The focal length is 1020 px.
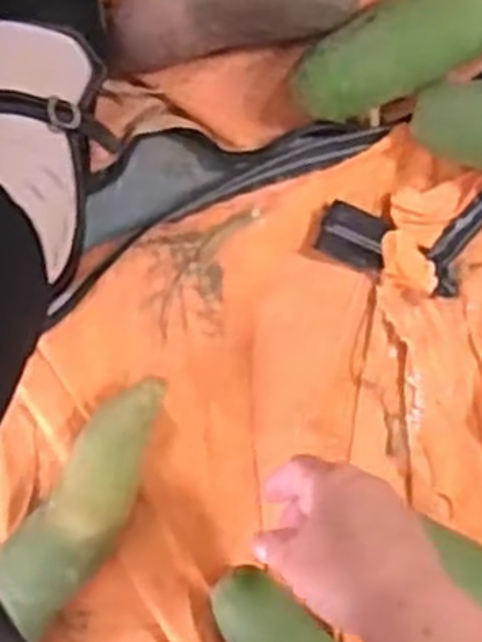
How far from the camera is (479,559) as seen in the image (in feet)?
2.159

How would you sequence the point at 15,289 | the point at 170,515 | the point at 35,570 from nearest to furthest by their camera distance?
the point at 15,289 < the point at 35,570 < the point at 170,515

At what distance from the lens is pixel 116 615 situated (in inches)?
25.68

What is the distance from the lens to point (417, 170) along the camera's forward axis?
67.8 cm

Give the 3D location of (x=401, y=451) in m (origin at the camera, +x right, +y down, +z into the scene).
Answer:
(0.105, 0.085, 0.677)

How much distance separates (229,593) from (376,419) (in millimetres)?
146

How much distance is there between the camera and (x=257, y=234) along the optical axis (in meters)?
0.662

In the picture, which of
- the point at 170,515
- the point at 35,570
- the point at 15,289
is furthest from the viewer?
the point at 170,515

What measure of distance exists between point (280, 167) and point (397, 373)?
15.7 centimetres

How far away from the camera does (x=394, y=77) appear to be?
626mm

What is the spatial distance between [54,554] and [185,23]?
0.318 m

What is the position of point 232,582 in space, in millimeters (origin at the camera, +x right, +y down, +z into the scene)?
(-5, 158, 634)

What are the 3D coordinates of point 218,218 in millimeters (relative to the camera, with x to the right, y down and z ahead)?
(-15, -67, 660)

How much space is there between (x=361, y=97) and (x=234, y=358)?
185 mm

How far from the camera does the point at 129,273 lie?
25.44 inches

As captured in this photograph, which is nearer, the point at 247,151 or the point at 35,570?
the point at 35,570

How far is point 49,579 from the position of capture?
1.937ft

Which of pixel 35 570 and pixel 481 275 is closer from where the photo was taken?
pixel 35 570

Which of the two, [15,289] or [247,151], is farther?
[247,151]

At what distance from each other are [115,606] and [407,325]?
0.258 metres

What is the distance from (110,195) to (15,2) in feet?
0.433

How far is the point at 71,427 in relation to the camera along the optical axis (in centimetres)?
63.5

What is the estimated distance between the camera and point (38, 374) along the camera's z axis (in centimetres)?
63.0
